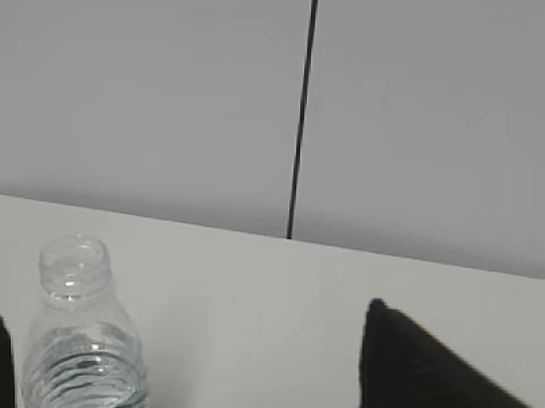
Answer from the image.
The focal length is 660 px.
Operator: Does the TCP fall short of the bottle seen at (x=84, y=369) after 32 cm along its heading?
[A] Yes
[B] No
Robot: B
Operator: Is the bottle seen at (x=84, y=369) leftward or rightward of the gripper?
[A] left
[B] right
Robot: A
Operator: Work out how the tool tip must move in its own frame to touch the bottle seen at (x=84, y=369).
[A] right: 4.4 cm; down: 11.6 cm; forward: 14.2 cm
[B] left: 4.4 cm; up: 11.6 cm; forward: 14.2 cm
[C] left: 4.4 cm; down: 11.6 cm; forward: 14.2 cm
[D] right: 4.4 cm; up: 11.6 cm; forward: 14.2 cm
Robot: C
